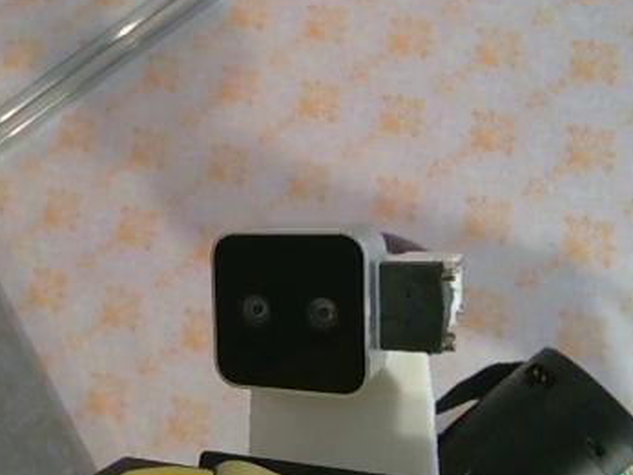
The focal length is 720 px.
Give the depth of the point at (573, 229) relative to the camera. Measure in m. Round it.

I'd say 0.74 m.

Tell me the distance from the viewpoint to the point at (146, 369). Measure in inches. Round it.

29 in, roughly.

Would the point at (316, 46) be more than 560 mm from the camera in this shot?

yep

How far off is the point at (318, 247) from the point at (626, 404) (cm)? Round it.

About 61 cm.

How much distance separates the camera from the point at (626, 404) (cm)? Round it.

Maybe 70 cm.

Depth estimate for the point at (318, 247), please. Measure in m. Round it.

It's roughly 0.18 m from the lens.

